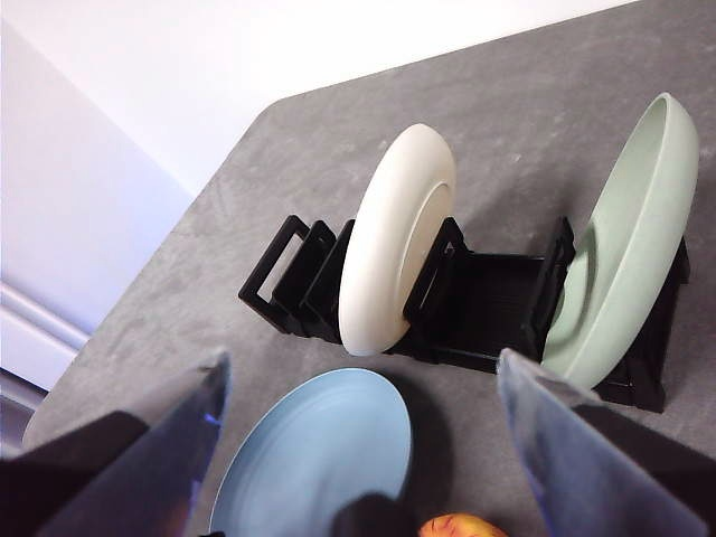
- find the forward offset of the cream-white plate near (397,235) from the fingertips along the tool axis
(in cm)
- Around 21.4 centimetres
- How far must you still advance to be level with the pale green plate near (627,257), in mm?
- Around 102 millimetres
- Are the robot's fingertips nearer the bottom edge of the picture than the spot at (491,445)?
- No
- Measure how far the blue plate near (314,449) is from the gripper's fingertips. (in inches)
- Around 14.4 inches
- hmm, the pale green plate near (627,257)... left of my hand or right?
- Right
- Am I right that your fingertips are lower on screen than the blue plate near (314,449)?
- No
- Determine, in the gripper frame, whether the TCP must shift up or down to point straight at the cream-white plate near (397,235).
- Down
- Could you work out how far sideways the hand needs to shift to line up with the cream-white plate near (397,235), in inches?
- 0.9 inches right
